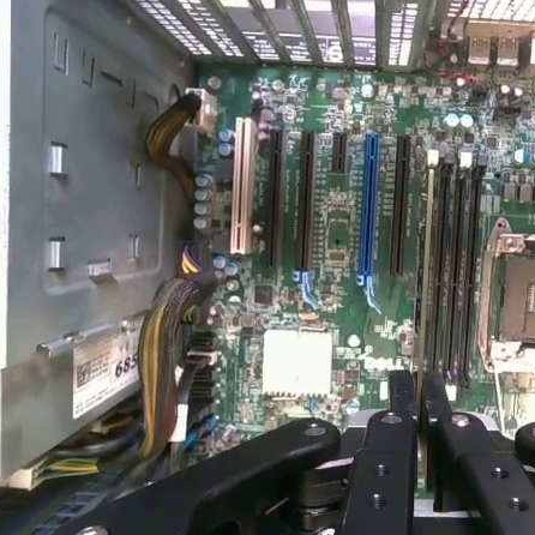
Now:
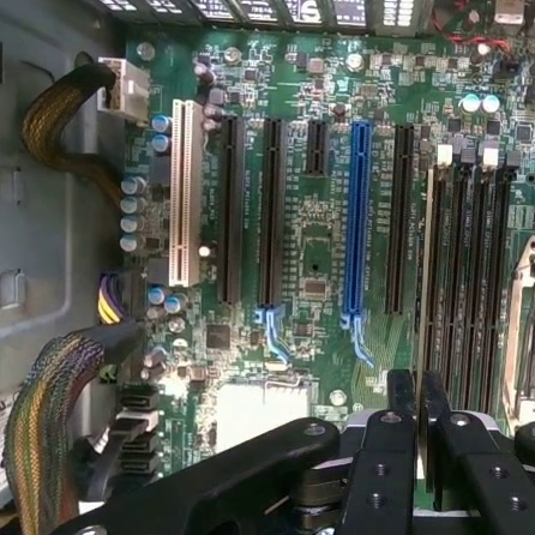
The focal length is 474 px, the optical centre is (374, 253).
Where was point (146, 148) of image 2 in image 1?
[213, 152]
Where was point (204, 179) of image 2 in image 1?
[255, 176]
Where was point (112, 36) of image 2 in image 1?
[190, 72]
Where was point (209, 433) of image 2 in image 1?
[255, 369]
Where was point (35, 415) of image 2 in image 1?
[157, 329]
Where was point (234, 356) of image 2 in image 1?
[275, 309]
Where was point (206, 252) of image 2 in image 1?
[258, 229]
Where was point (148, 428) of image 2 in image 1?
[210, 363]
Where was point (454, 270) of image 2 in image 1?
[440, 243]
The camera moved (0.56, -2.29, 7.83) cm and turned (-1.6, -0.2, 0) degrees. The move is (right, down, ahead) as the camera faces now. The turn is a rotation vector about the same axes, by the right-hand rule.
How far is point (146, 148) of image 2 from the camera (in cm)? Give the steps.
In image 1: (213, 152)
Lens distortion: small
Corrected for the turn = (213, 152) rotated by (1.6, 0.2, 0) degrees = (214, 138)
Shift in x = 214 - 146 = 68 px
Pixels from centre = 214 - 374 = -160 px
Depth = (focal length * move right - pixels from centre * move ahead) / shift = (474 * 0.56 - (-160) * 7.83) / 68 = (265.44 - (-1252.8)) / 68 = 1518.24 / 68 = 22.3 cm
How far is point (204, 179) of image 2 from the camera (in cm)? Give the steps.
In image 1: (255, 176)
Lens distortion: small
Corrected for the turn = (255, 176) rotated by (1.6, 0.2, 0) degrees = (256, 162)
Shift in x = 256 - 204 = 52 px
Pixels from centre = 256 - 374 = -118 px
Depth = (focal length * move right - pixels from centre * move ahead) / shift = (474 * 0.56 - (-118) * 7.83) / 52 = (265.44 - (-923.94)) / 52 = 1189.38 / 52 = 22.9 cm
